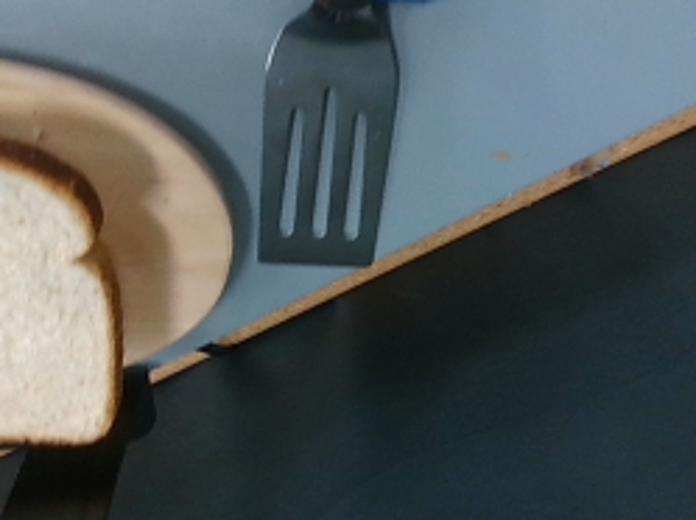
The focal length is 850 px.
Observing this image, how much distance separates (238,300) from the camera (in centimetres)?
32.4

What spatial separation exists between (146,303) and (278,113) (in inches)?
3.16

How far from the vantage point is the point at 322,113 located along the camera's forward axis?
283mm

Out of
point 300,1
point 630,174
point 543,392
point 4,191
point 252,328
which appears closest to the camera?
point 4,191

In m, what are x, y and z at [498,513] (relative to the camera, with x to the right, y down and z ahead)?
(0.069, 0.116, 0.392)

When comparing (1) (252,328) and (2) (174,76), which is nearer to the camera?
(2) (174,76)

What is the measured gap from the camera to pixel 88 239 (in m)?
0.241

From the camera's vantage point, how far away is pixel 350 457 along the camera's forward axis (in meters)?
0.476

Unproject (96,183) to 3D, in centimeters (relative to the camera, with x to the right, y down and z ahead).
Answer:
(-7.9, -2.4, 27.6)

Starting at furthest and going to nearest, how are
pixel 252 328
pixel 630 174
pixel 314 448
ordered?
1. pixel 252 328
2. pixel 630 174
3. pixel 314 448

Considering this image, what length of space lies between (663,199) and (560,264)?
0.074m

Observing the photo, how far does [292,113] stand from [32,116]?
78 millimetres

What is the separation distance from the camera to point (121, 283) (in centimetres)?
29.6

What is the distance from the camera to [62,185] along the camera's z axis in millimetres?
233

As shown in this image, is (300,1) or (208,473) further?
(208,473)

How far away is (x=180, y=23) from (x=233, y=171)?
5.2 centimetres

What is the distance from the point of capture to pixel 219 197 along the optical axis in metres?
0.281

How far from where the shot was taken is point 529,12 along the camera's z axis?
27.0 cm

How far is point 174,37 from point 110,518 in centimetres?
38.7

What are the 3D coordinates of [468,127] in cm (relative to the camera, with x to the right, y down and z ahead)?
(4.1, -4.6, 29.0)

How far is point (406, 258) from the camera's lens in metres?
0.605

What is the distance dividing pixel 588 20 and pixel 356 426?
0.291m
